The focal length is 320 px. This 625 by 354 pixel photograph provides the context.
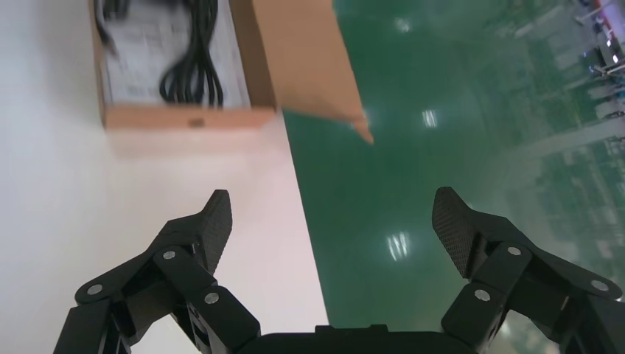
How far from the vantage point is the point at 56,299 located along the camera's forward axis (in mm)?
260

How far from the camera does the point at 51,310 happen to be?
257 millimetres

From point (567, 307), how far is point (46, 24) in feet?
1.426

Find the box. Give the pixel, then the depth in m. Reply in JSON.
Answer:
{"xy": [184, 117], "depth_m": 0.348}

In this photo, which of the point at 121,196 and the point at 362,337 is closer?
the point at 362,337

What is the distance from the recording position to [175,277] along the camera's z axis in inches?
3.49

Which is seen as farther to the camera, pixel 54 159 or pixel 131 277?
pixel 54 159

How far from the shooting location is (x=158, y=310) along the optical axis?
0.327 feet

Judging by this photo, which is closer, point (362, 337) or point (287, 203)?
point (362, 337)

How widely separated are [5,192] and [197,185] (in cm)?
15.6

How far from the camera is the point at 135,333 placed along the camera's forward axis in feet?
0.310

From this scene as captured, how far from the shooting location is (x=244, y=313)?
0.252 ft

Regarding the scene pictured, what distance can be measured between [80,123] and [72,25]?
0.105 metres

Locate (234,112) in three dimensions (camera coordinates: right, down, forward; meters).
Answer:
(-0.094, -0.079, 0.373)

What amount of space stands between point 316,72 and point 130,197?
29.4 centimetres

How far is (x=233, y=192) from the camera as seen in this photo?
0.384 m

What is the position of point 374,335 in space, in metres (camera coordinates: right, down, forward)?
(0.013, 0.033, 0.069)

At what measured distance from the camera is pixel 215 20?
16.95 inches
